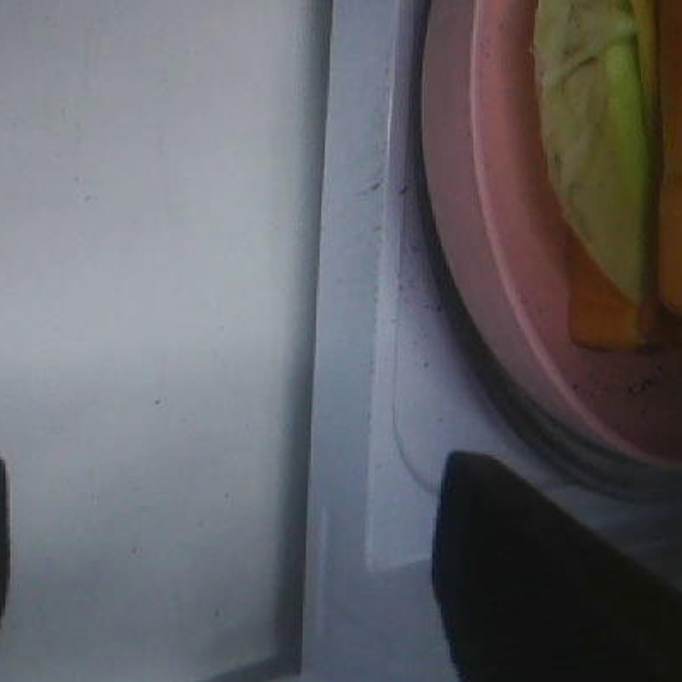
- end effector advance needed to reach the sandwich at 634,105: 14.6 centimeters
- the sandwich at 634,105 left/right from fingers: 12.1 centimeters right
- gripper tip distance to the plate at 481,258: 12.2 centimeters
- Vertical direction from the gripper axis to the sandwich at 634,105 in wrist view: up
